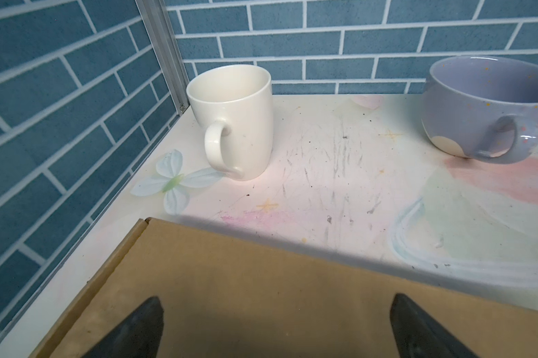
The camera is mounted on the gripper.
Sideways, where's the cardboard at pixel (252, 300) compared to the fingertips? (Unit: millimeters)
11 mm to the left
Which horizontal and vertical shift centers the end effector on the lavender mug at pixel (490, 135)?
A: 211 mm to the left and 17 mm up
B: 211 mm to the right and 17 mm up
B: 211 mm to the right and 17 mm up
Determine if the end effector, advanced 350 mm along its pointing direction, would still be short of the lavender mug.
A: No
B: Yes
A: No
How far does the hand have to reach forward to get level with the cardboard at pixel (252, 300)?
A: 79 mm
B: 45 mm
C: 139 mm
D: 26 mm
D: 26 mm
